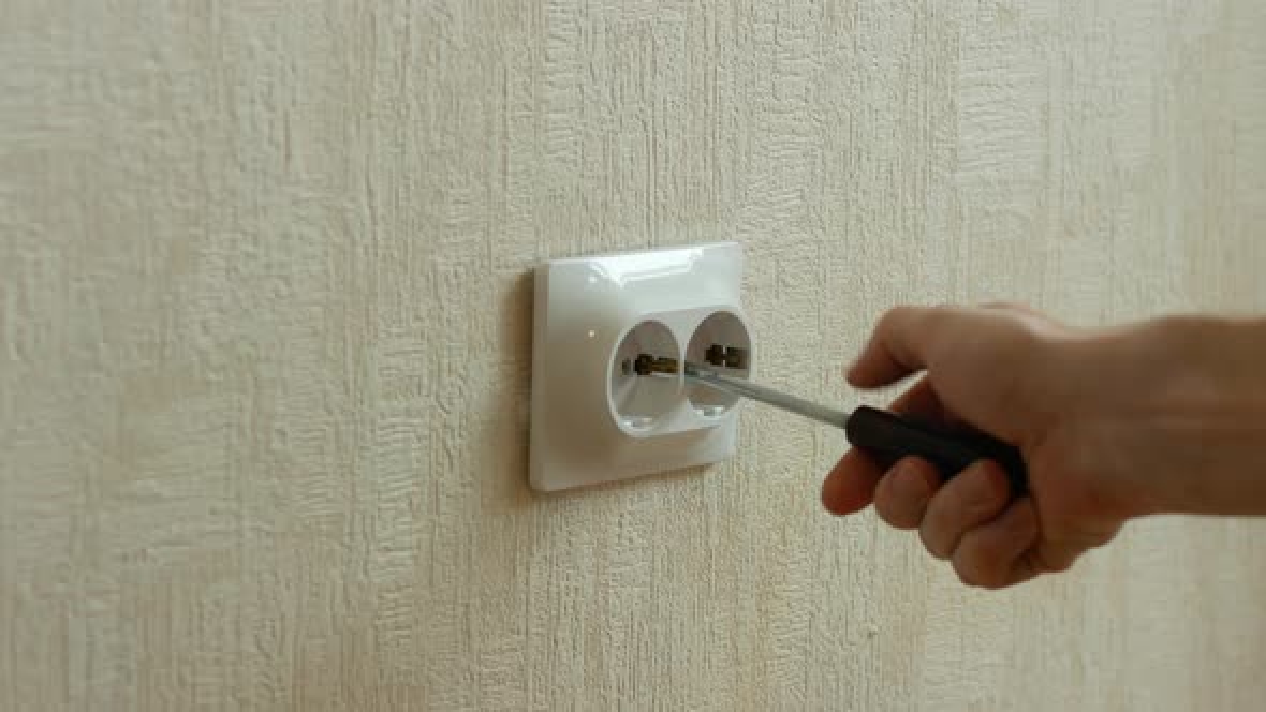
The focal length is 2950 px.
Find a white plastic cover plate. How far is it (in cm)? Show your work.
Pixel: (604, 350)
Edge pixels: (565, 487), (694, 247)
Span in the image = sqrt((694 - 565)^2 + (487 - 247)^2) = 272 px
Physical span ≈ 9.7 cm
Depth = focal length * physical span / span in the image = 2950 * 9.7 / 272 = 105.2 cm
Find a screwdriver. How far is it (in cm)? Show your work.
Pixel: (865, 423)
Edge pixels: (638, 359), (1024, 470)
Span in the image = sqrt((1024 - 638)^2 + (470 - 359)^2) = 402 px
Physical span ≈ 13.7 cm
Depth = focal length * physical span / span in the image = 2950 * 13.7 / 402 = 100.5 cm
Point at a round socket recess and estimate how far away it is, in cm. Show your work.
Pixel: (642, 389)
Edge pixels: (634, 432), (651, 322)
Span in the image = sqrt((651 - 634)^2 + (432 - 322)^2) = 111 px
Physical span ≈ 4.0 cm
Depth = focal length * physical span / span in the image = 2950 * 4.0 / 111 = 106.3 cm
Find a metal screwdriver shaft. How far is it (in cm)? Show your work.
Pixel: (764, 395)
Edge pixels: (683, 369), (846, 421)
Span in the image = sqrt((846 - 683)^2 + (421 - 369)^2) = 171 px
Physical span ≈ 6.2 cm
Depth = focal length * physical span / span in the image = 2950 * 6.2 / 171 = 107.0 cm
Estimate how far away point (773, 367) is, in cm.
111.8
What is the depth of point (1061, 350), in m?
0.979
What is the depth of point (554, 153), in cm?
103.1
